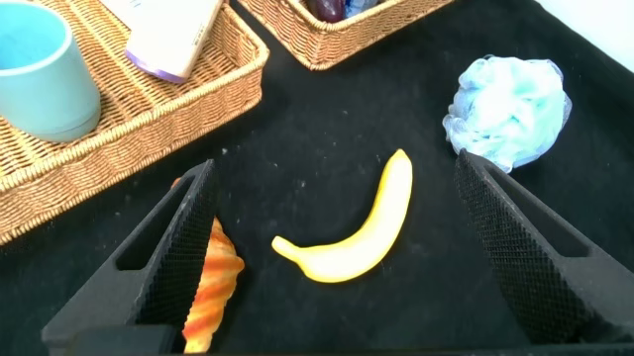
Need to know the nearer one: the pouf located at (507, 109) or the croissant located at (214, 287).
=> the croissant
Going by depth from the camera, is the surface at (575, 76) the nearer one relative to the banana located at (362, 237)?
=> no
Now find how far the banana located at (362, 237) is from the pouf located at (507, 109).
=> 8.3 in
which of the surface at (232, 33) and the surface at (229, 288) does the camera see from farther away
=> the surface at (232, 33)
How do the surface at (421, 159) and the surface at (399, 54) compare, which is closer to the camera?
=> the surface at (421, 159)
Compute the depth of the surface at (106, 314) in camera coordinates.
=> 2.5 in
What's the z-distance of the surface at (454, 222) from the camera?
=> 14.2 in
